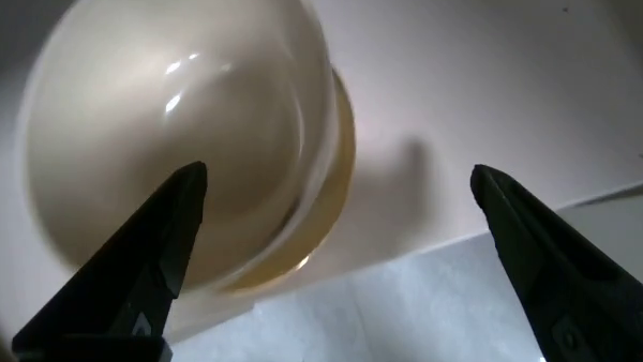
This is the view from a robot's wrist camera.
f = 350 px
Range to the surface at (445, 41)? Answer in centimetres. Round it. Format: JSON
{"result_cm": 18}
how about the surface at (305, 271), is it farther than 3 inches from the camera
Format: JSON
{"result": true}
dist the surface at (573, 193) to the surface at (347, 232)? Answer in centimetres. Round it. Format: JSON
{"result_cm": 10}
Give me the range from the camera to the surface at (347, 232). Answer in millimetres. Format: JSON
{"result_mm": 185}
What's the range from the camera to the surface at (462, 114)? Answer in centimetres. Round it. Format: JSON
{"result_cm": 18}
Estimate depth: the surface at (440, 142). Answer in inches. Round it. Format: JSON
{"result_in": 7}
